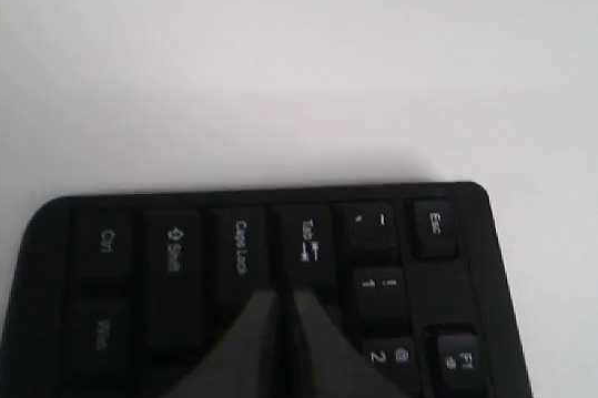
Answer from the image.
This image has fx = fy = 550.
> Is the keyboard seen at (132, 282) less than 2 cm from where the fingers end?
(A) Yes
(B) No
(B)
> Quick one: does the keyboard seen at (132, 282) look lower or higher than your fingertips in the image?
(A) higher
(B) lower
(A)
